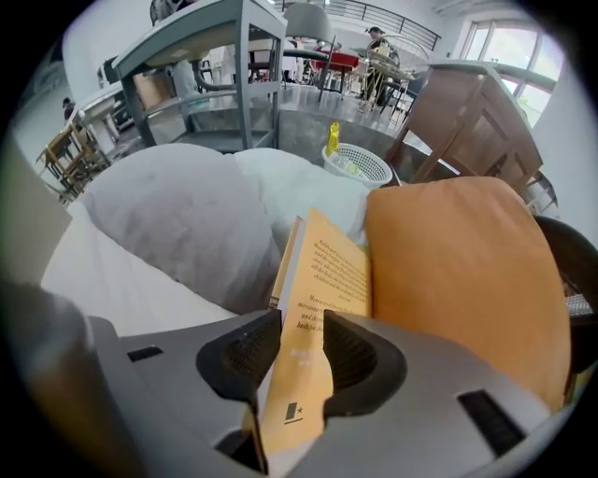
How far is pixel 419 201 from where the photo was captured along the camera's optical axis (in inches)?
9.58

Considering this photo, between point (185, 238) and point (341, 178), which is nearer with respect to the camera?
point (185, 238)

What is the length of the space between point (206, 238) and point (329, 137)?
1.766 feet

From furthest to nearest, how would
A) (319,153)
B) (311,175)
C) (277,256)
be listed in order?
1. (319,153)
2. (311,175)
3. (277,256)

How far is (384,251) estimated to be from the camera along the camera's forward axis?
25.0cm

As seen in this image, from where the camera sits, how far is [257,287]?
23.4 cm

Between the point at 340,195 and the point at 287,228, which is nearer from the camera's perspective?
the point at 287,228

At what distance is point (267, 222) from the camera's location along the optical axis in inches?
10.13

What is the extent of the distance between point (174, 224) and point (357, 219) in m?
0.36

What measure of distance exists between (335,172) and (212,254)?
0.45 m

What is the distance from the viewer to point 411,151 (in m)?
0.66

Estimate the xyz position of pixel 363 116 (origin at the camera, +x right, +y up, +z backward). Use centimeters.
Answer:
(34.9, 79.1, -66.6)

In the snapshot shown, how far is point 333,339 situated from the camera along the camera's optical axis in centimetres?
9.0

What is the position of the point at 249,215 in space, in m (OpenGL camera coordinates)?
(-0.096, 0.049, -0.224)

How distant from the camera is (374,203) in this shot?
329 mm

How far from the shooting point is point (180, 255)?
0.14 metres

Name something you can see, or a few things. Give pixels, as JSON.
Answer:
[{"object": "orange-yellow book", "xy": [326, 280]}, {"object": "white basket", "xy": [360, 165]}, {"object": "grey pillow", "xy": [177, 215]}, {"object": "orange cushion", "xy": [458, 271]}]

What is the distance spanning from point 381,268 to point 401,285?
0.163 feet
